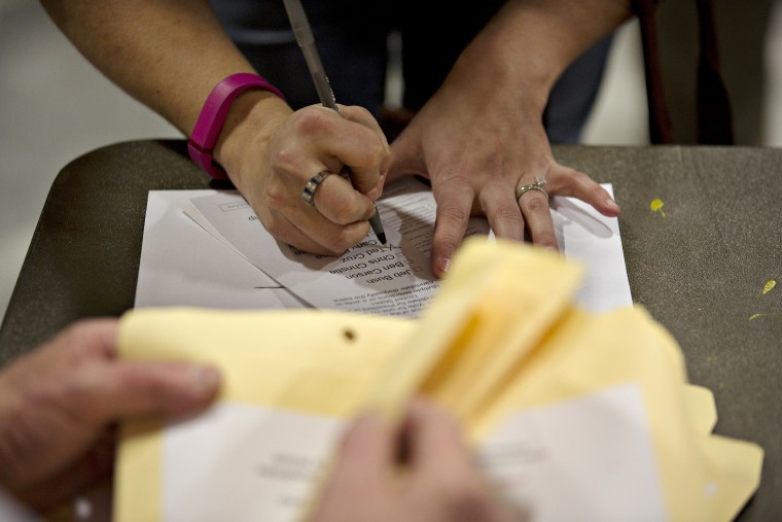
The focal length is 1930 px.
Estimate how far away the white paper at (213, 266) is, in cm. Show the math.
Opposite edges: (133, 304), (305, 305)
Physical span ≈ 9.0 cm
Span in the image = √((305 - 133)² + (305 - 304)²) = 172 px
Depth = focal length · physical span / span in the image = 1930 · 9.0 / 172 = 101.0 cm
